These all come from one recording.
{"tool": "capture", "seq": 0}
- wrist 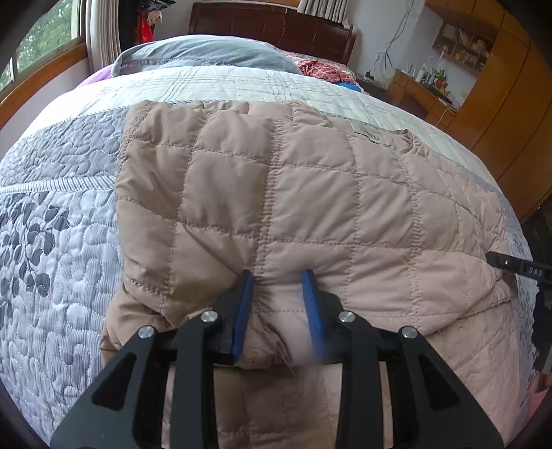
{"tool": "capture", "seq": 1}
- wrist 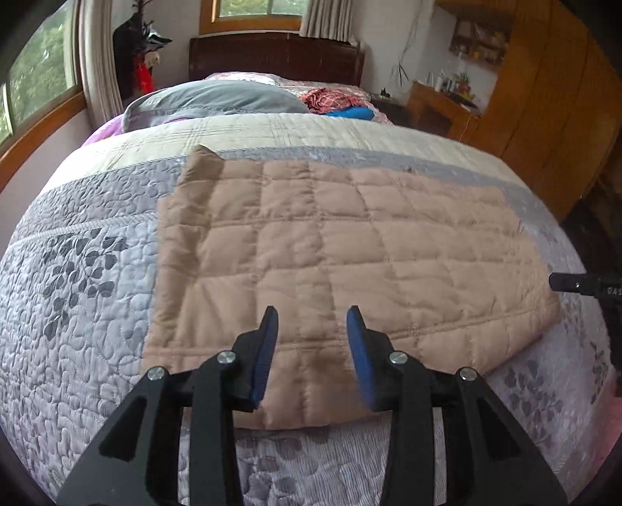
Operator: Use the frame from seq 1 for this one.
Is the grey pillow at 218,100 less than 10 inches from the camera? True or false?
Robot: false
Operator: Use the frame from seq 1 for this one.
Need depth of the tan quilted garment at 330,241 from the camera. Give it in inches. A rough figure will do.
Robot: 8
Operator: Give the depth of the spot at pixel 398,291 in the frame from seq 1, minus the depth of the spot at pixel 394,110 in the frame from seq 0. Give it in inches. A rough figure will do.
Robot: -9
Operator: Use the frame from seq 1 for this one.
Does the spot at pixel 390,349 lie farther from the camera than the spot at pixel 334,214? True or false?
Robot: false
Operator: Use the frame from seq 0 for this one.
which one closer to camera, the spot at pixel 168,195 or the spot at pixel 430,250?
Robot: spot at pixel 168,195
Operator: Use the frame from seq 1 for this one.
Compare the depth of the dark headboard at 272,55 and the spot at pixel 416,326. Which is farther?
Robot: dark headboard at 272,55
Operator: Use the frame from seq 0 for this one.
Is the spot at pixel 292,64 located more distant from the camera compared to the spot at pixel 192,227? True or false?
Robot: true
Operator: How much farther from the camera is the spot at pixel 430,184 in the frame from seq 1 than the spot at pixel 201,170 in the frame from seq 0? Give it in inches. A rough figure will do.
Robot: 7
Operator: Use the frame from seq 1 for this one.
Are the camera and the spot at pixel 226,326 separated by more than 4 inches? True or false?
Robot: true
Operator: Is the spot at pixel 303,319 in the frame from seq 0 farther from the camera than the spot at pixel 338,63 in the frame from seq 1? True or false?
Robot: false
